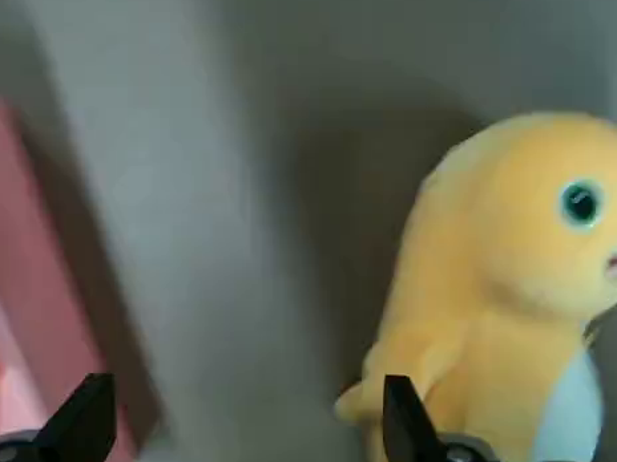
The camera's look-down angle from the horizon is 68°.
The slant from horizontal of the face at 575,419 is 31°.
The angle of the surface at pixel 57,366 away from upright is 3°.
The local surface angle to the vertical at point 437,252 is 27°.
